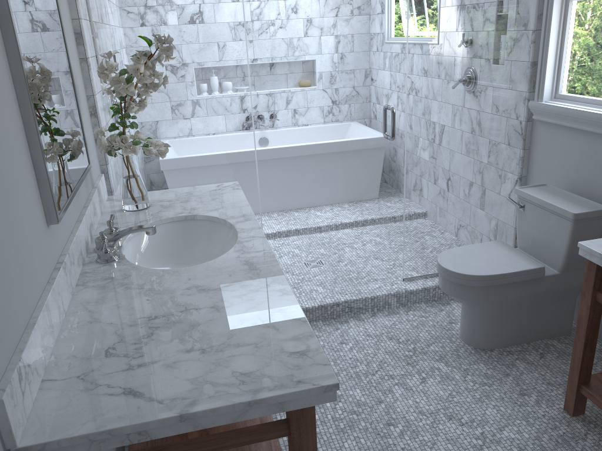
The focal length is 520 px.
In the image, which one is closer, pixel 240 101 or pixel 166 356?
pixel 166 356

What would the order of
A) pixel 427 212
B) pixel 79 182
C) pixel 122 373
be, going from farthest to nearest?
pixel 427 212, pixel 79 182, pixel 122 373

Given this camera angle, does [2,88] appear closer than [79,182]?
Yes

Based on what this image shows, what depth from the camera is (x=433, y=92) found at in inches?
230

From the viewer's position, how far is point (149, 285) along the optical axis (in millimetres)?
1553

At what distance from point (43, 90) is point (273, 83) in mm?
5285

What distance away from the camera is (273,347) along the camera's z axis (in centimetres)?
122

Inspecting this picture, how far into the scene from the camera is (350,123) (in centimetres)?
658

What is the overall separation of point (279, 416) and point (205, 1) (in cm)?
574

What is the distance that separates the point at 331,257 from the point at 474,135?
80.5 inches

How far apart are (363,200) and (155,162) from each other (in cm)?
263

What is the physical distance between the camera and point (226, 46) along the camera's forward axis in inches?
255

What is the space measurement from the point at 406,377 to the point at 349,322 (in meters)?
0.57

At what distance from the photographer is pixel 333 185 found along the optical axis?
5.82 meters

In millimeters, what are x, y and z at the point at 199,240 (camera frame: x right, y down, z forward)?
(-410, 61, 2106)

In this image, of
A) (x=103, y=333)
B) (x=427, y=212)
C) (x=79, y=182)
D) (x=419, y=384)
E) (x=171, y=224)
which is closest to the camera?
(x=103, y=333)

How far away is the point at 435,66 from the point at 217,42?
106 inches

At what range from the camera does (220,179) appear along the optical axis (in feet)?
18.7

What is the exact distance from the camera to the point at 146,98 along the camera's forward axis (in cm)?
215

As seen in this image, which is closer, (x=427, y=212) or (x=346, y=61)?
(x=427, y=212)

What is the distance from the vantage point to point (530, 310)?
2607 millimetres

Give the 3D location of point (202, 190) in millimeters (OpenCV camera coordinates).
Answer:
(-467, -166, 2472)

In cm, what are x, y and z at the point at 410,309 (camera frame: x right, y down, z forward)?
(64, 49, 305)
